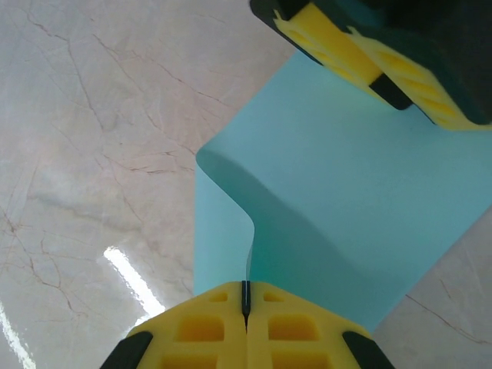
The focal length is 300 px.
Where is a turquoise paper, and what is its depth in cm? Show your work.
Pixel: (356, 191)
Edges: (198, 152), (441, 254)
Size in pixels = √((441 - 198)² + (254 - 152)²) = 264 px
Actual size ≈ 10.2 cm
Depth = focal length × actual size / size in pixels = 300 × 10.2 / 264 = 11.6 cm
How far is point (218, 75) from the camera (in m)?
0.139
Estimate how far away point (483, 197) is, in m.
0.107
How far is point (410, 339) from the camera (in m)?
0.104
